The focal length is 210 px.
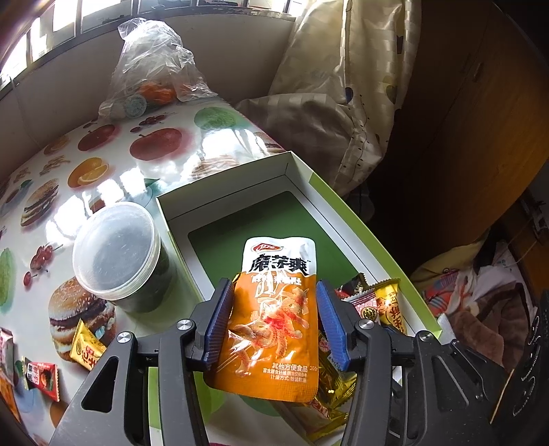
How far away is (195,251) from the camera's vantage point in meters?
0.17

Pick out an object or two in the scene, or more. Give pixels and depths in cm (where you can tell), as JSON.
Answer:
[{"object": "clear plastic bag", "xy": [154, 62]}, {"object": "lidded round tub", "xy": [118, 254], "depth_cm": 10.4}, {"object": "open box", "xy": [347, 209], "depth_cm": 18.8}, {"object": "orange-and-white snack pouch", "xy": [275, 316], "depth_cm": 10.0}, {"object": "table", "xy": [113, 161], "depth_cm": 22.4}]

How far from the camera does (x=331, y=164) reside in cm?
51.5

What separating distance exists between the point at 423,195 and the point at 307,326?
82.0cm

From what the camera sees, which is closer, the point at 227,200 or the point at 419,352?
the point at 419,352

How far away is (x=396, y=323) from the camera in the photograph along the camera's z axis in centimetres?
14.3

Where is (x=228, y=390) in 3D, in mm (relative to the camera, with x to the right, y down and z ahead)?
(-20, 71, 72)

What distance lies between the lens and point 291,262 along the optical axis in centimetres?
12.5

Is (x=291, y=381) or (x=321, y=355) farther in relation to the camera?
(x=321, y=355)

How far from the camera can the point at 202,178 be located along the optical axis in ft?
0.58

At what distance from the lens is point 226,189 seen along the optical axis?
0.663 ft

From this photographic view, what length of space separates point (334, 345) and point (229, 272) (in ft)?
0.37

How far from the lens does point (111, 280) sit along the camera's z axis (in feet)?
0.31

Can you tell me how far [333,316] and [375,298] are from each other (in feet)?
0.27

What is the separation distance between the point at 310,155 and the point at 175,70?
37.9cm

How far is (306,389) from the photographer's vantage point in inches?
2.89

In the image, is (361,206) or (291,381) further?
(361,206)

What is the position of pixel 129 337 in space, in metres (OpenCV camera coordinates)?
(-0.058, 0.043, 0.063)
